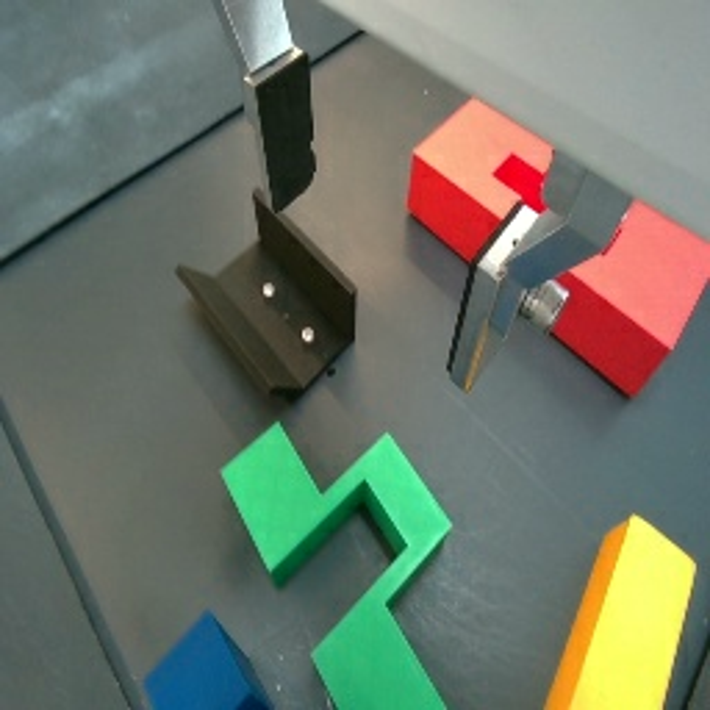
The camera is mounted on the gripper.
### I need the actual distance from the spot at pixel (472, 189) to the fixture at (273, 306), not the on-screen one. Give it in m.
0.183m

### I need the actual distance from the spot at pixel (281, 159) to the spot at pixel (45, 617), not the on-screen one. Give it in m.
0.240m

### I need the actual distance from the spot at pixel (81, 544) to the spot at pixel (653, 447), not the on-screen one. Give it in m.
0.409m

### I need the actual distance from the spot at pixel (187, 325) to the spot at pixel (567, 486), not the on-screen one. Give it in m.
0.311m

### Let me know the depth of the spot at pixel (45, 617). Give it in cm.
24.6cm

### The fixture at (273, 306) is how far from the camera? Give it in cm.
36.6cm

